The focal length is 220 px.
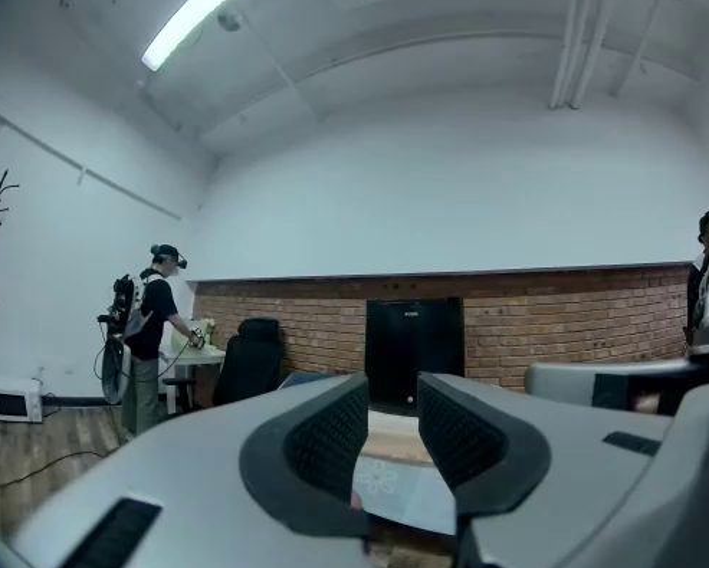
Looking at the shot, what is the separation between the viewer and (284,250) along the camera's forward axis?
5.627ft

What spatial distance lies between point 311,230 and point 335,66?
4.827 ft

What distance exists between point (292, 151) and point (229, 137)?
1.12 meters

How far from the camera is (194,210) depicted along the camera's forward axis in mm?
2439

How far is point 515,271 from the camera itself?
3.373ft

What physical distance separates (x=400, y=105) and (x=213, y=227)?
2325 mm

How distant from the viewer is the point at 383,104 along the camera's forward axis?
1.62 metres

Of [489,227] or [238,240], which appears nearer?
[489,227]

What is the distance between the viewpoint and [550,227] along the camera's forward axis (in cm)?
94.1

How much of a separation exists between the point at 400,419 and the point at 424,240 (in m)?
0.97

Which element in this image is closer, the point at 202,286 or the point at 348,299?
the point at 348,299

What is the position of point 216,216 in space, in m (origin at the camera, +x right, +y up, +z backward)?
(-1.615, 0.743, -2.286)

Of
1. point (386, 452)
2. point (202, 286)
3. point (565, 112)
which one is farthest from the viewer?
point (202, 286)

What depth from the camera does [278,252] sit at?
1742 millimetres

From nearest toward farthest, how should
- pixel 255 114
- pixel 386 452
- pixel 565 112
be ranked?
pixel 386 452 < pixel 565 112 < pixel 255 114

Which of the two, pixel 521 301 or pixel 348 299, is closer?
pixel 521 301

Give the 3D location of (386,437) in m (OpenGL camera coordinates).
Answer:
(0.099, -0.573, -0.718)

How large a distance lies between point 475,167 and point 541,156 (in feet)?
1.65

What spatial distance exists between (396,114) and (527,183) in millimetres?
1242

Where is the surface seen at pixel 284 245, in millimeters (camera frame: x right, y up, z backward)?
(-573, 306, -1728)

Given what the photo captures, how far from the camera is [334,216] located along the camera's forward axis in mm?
1572

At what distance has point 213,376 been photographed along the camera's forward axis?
208.1 centimetres

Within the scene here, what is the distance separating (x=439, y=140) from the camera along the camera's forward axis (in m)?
1.33
